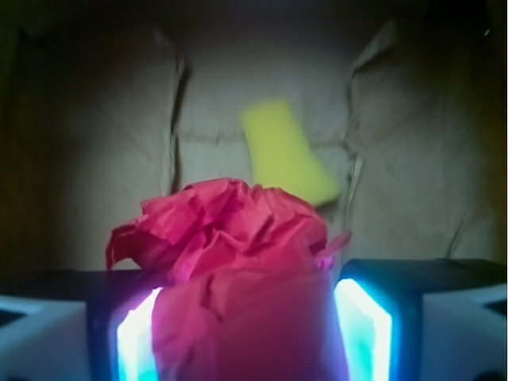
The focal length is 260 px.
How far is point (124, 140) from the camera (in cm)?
15.2
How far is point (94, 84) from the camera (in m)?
0.154
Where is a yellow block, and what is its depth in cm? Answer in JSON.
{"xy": [282, 155], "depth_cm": 12.0}
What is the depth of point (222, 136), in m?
0.150
